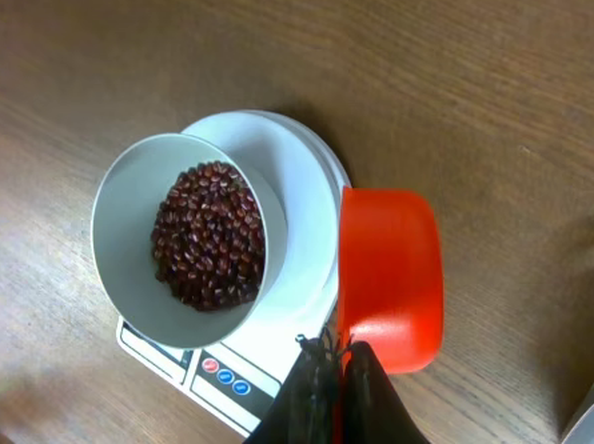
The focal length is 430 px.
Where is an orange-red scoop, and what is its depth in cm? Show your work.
Pixel: (391, 266)
Edges: (339, 280), (442, 280)
Size in pixels = 442 - 339 = 103 px
Real size: about 2.6 cm
Distance = focal length * real size / size in pixels = 430 * 2.6 / 103 = 10.9 cm
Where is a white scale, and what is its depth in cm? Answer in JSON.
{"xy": [228, 375], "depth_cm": 31.1}
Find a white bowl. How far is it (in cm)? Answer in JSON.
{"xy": [142, 175], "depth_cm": 26.5}
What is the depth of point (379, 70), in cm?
28.3
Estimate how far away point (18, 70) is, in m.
0.391
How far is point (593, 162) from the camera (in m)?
0.246
